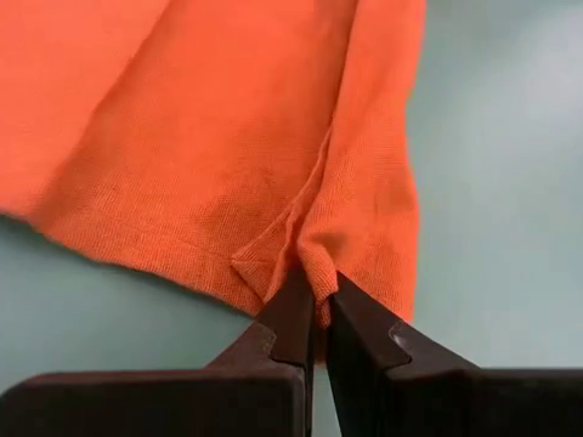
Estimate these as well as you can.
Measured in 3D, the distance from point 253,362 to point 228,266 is 3 in.
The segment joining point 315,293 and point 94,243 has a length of 3 in.
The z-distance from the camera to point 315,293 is 4 in.
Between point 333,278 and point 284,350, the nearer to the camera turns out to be point 284,350.
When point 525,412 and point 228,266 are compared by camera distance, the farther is point 228,266.
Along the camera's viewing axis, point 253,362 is 2 in out.
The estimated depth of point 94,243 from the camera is 5 in.
